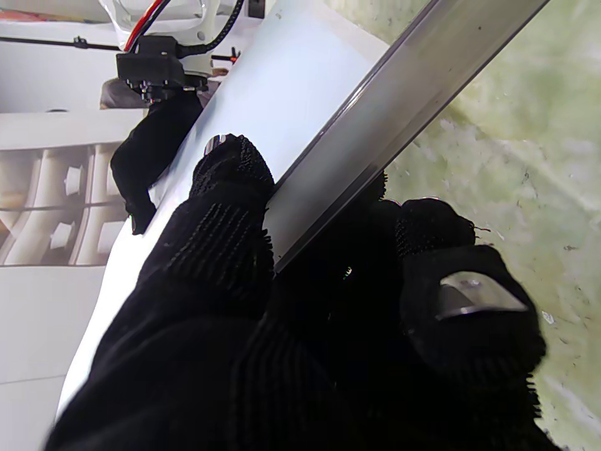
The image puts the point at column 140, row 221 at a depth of eleven inches.
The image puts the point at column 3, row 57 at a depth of seventy-five inches.
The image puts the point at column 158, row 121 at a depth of twelve inches.
